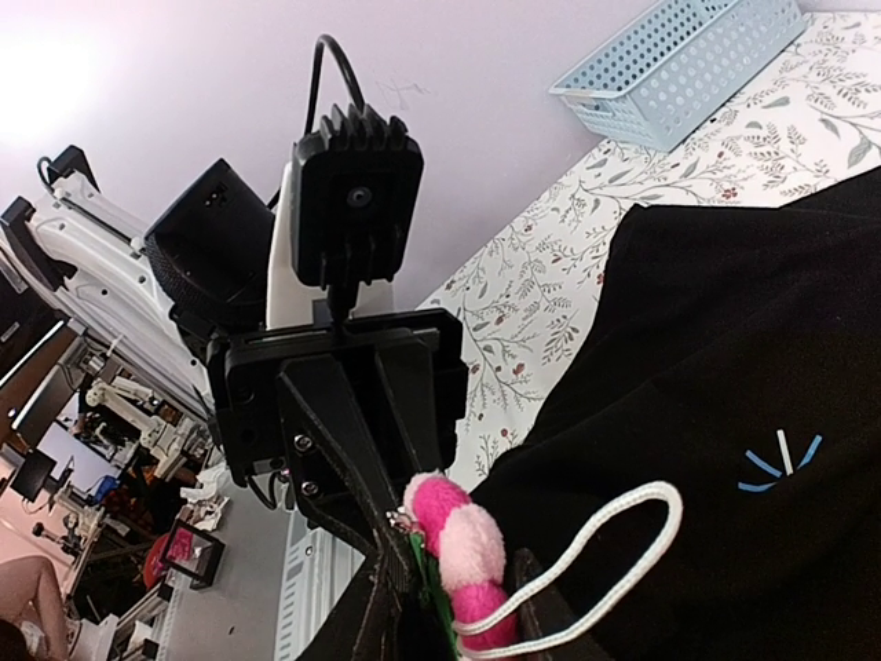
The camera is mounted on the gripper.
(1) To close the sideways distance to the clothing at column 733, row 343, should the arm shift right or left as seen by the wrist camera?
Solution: right
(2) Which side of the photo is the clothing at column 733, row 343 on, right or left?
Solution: right
